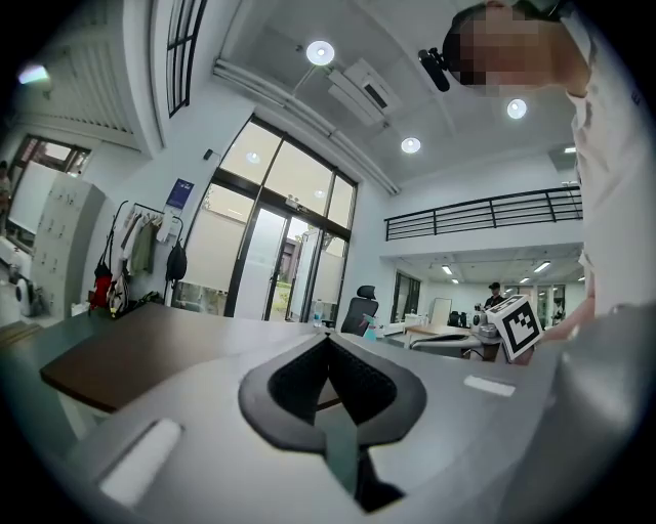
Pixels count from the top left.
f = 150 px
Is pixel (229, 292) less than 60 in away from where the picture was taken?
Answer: No.
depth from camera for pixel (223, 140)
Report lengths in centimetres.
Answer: 202.7 cm.
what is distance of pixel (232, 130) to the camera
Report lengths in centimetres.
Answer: 209.6 cm.
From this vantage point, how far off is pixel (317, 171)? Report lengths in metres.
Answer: 3.676 m.
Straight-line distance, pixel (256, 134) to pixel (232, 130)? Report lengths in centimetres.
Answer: 68.4 cm.
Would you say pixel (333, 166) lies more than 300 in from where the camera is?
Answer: No.
